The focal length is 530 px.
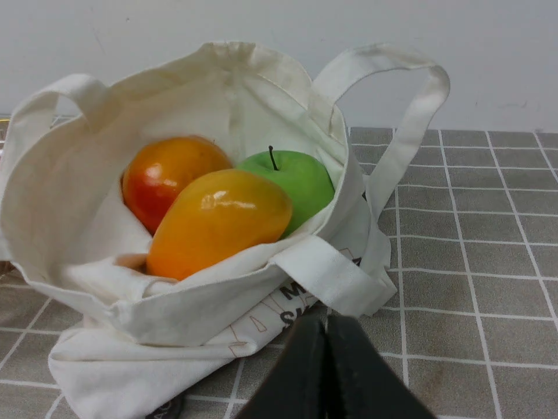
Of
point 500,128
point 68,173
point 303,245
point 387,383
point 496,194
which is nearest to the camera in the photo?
point 387,383

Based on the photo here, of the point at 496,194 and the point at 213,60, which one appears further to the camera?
the point at 496,194

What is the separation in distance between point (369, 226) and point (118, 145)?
19.4cm

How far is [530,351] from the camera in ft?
1.02

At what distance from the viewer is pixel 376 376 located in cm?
8.7

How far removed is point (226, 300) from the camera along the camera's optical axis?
292 mm

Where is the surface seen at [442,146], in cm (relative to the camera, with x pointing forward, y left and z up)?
(53.8, -16.9, 6.5)

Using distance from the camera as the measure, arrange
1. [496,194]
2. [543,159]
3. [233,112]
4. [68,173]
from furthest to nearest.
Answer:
1. [543,159]
2. [496,194]
3. [233,112]
4. [68,173]

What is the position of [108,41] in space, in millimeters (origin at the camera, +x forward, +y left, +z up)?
(587, 183, 182)

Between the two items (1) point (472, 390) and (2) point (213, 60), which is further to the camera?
(2) point (213, 60)

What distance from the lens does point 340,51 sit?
54.9 centimetres

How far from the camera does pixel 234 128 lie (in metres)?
0.41

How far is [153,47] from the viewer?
582mm

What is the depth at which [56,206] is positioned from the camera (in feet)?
1.20

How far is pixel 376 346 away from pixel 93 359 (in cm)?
16.2

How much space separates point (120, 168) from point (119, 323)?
0.16 m

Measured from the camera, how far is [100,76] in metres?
0.61

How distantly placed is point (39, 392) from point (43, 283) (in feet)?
0.21

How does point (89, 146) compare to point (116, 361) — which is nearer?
point (116, 361)

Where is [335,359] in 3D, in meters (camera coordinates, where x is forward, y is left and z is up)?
(0.095, -0.010, -0.027)

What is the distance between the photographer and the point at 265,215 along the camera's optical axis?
0.947 ft

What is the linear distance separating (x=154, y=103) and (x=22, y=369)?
195 mm

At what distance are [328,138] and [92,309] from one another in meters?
0.17
